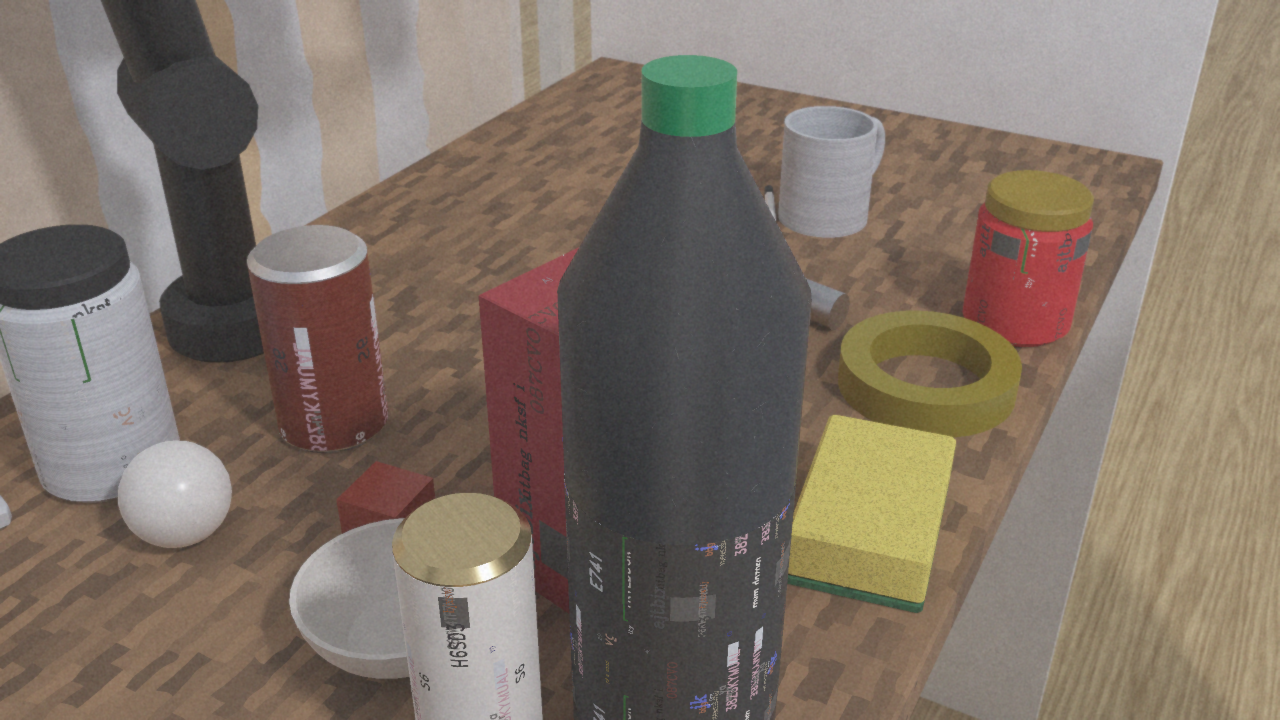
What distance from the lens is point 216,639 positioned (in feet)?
1.99

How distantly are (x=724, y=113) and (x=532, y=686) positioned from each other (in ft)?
0.82

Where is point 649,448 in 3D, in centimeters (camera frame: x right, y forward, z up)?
(0.3, 41.3, -3.0)

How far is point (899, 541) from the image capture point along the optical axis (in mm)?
616

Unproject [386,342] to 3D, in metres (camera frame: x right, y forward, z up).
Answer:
(-0.173, 0.843, 0.012)

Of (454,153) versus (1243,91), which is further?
(1243,91)

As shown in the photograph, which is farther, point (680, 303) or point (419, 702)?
point (419, 702)

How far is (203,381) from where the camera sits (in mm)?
802

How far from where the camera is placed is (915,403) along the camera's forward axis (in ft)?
2.43

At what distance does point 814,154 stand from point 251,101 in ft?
1.37

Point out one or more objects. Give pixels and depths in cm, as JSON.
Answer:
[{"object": "ball", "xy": [174, 494], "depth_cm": 63.2}, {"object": "sponge", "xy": [871, 513], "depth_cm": 63.4}]

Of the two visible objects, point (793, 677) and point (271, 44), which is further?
point (271, 44)

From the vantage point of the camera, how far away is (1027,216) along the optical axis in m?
0.79

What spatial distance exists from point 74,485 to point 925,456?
46.8 cm

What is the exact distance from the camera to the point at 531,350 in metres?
0.55

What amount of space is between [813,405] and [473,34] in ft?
2.38

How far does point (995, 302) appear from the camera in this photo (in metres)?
0.83

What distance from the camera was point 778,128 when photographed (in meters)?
1.17
